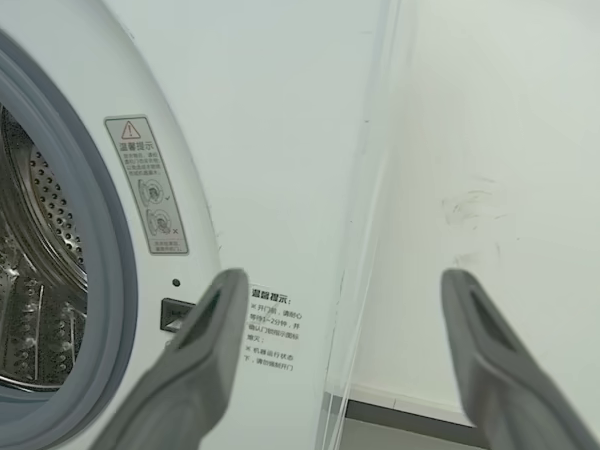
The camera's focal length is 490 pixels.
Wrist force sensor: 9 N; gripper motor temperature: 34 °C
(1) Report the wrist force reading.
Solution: 9 N
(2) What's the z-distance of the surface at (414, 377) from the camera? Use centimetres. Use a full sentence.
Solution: The surface at (414, 377) is at a depth of 95.8 cm.
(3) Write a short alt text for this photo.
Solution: A gripper's two grey fingers reach toward the front of a white washing machine beside a pale wall.
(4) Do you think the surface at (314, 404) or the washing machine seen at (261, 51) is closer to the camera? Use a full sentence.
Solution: Comparing the surface at (314, 404) and the washing machine seen at (261, 51), the smaller distance from the camera belongs to the washing machine seen at (261, 51).
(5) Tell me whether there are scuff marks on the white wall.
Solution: Yes, there are.
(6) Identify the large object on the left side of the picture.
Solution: It is a white front-loading washing machine.
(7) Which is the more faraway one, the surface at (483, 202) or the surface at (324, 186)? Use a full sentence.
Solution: Ranking the surface at (483, 202) and the surface at (324, 186) by depth, the farther comes out as the surface at (483, 202).
